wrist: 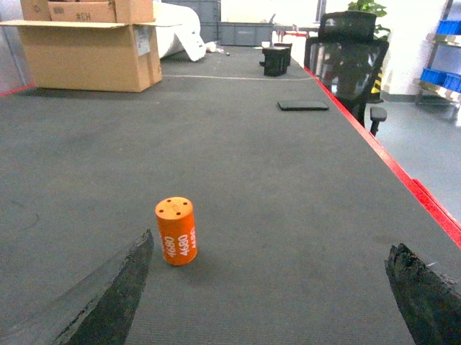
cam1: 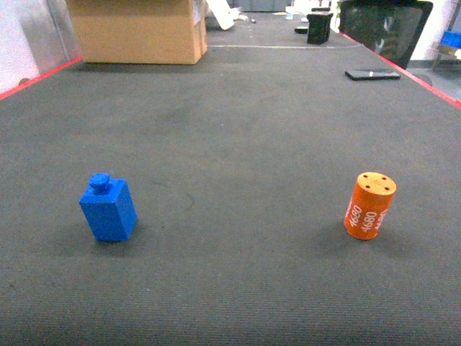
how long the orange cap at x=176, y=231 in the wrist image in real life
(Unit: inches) 3.5 in
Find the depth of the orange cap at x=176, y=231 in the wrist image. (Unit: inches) 13.6 in
